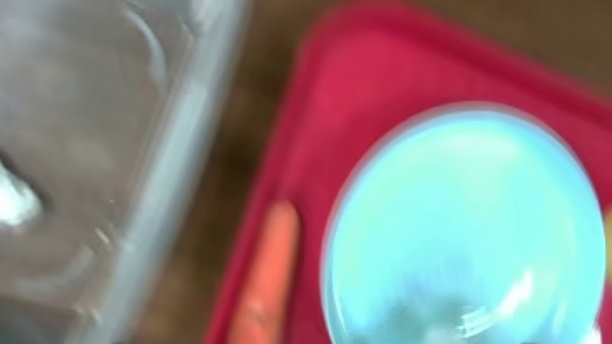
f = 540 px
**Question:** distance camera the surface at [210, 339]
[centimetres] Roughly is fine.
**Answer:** About 28 centimetres from the camera.

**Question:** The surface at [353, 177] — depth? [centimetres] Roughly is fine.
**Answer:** Estimated at 30 centimetres.

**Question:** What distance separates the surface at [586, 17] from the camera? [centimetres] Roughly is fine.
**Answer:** Estimated at 34 centimetres.

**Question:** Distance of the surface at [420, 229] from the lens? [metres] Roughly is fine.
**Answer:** Roughly 0.31 metres from the viewpoint.

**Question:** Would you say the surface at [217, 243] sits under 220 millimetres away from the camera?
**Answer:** no

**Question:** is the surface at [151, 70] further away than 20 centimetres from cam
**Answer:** yes

